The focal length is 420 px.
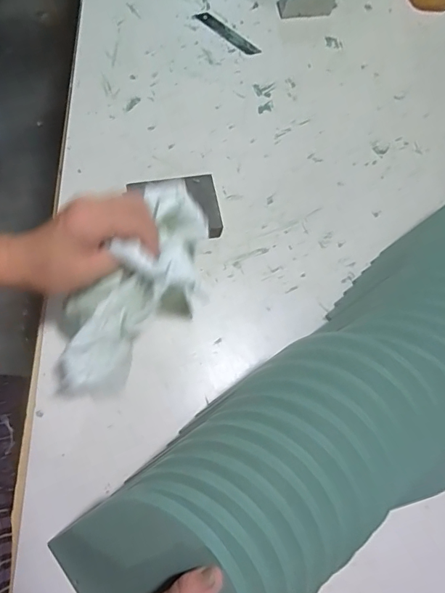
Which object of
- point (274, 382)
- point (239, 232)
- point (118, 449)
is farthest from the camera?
point (239, 232)

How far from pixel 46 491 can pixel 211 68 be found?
54.4cm

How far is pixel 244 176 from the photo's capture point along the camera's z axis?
52.8cm

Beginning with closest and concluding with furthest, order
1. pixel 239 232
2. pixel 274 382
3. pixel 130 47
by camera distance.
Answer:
pixel 274 382
pixel 239 232
pixel 130 47

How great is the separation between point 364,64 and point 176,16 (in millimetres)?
259

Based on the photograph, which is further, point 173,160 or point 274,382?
point 173,160

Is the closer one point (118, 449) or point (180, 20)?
point (118, 449)

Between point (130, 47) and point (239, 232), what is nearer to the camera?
point (239, 232)

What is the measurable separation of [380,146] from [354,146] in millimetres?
32

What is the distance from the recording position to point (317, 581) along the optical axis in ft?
1.045

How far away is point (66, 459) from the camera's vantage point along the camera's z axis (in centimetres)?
40.2

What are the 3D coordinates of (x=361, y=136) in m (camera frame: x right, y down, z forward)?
(0.169, -0.200, 0.562)

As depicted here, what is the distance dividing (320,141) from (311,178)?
5.4cm

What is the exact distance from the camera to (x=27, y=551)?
1.211ft

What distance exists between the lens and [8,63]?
5.105ft

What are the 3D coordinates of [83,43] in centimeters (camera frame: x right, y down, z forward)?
(-18.2, -32.8, 53.7)

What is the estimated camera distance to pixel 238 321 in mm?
472

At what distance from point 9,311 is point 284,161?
1.077m

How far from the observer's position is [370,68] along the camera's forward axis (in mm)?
596

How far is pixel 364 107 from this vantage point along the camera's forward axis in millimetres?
575

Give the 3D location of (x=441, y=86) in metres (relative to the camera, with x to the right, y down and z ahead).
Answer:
(0.281, -0.274, 0.603)

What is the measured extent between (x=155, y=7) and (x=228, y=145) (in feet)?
0.767

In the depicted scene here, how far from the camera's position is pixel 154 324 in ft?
1.473
